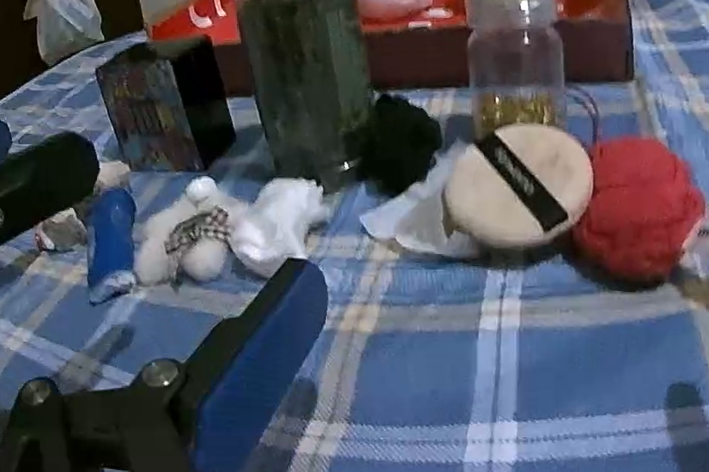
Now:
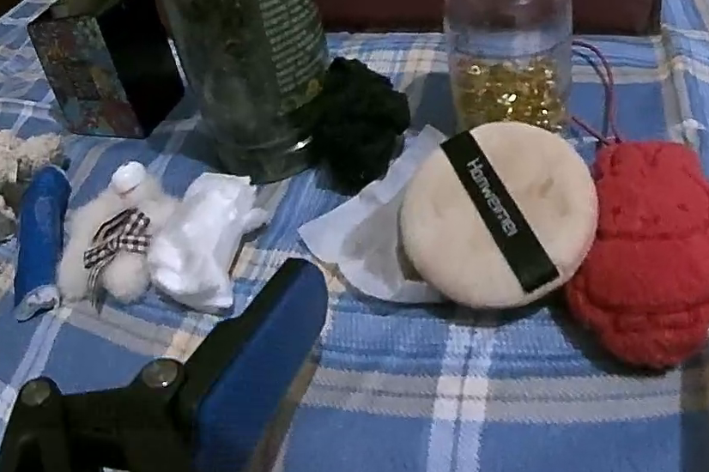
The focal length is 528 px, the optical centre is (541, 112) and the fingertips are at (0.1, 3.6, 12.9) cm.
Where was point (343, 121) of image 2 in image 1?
[393, 136]
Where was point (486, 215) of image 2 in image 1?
[511, 183]
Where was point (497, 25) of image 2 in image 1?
[507, 65]
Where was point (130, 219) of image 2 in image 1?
[209, 215]
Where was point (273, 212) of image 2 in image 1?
[333, 212]
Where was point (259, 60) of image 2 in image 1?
[325, 90]
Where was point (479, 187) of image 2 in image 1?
[504, 166]
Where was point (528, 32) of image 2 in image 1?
[531, 69]
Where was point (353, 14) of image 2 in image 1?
[381, 75]
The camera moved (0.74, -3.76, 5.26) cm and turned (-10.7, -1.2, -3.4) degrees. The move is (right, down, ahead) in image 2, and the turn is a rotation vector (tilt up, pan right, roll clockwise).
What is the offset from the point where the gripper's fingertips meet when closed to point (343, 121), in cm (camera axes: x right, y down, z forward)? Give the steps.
Match in image 1: (393, 136)
Lens distortion: small
Corrected for the turn = (393, 136) rotated by (10.7, 1.2, 3.4) degrees = (405, 28)
Disparity in y = 28 - 121 = -93 px
Pixels from centre = 28 - 112 = -84 px
Depth = (focal length * move down - pixels from centre * move ahead) / disparity = (528 * (-3.76) - (-84) * 5.26) / (-93) = (-1985.28 - (-441.84)) / (-93) = -1543.44 / (-93) = 16.6 cm
Right of the camera ~ -6.6 cm
Down from the camera ~ 0.3 cm
Offset = (right, down, depth) - fingertips = (-6.6, 0.3, 16.6) - (0.1, 3.6, 12.9) = (-6.7, -3.3, 3.7) cm
Between the fingers? no
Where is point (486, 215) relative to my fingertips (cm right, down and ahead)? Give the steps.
Match in image 1: (511, 183)
Lens distortion: small
Corrected for the turn = (511, 183) rotated by (10.7, 1.2, 3.4) degrees = (521, 82)
Disparity in y = 82 - 215 = -133 px
Pixels from centre = 82 - 112 = -30 px
Depth = (focal length * move down - pixels from centre * move ahead) / disparity = (528 * (-3.76) - (-30) * 5.26) / (-133) = (-1985.28 - (-157.8)) / (-133) = -1827.48 / (-133) = 13.7 cm
Right of the camera = (x - centre x) * depth / focal length = (486 - 541) * 13.7 / 528 = -1.4 cm
Down from the camera = (y - centre y) * depth / focal length = (215 - 112) * 13.7 / 528 = 2.7 cm
Offset = (right, down, depth) - fingertips = (-1.4, 2.7, 13.7) - (0.1, 3.6, 12.9) = (-1.5, -0.9, 0.8) cm
Between the fingers? maybe
